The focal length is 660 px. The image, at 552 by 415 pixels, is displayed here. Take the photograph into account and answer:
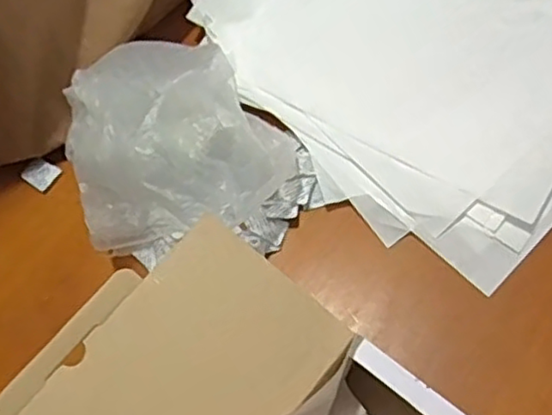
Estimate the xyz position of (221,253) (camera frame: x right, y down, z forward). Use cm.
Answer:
(-4.0, 3.4, 48.6)

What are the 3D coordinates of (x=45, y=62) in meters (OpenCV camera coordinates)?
(-0.208, -0.130, 0.612)

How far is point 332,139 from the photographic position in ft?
2.100

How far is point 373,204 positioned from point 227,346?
0.709 feet

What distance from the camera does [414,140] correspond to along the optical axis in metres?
0.628

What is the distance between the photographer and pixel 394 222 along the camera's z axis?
60.6cm

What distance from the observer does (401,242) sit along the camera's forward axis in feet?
1.977

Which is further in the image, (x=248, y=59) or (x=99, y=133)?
(x=248, y=59)

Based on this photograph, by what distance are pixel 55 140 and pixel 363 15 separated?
34.0 centimetres

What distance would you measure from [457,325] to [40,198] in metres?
0.423

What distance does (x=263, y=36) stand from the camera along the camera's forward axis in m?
0.683

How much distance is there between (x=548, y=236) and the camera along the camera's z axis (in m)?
0.588

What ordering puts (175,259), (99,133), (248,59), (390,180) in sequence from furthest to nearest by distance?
(248,59) > (390,180) > (99,133) > (175,259)

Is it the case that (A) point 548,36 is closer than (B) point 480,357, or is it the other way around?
(B) point 480,357

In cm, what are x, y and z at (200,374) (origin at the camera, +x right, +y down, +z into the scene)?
(-5.5, 12.0, 47.1)

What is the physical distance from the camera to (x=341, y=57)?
68.1 centimetres

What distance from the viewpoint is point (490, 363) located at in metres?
0.551

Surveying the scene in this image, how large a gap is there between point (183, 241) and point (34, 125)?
0.251 metres

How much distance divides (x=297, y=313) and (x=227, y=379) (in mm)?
70

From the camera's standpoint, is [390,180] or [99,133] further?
[390,180]

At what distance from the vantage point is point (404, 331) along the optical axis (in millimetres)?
573

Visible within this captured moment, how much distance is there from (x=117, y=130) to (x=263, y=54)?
19.8 cm

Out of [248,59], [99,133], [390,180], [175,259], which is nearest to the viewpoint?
[175,259]
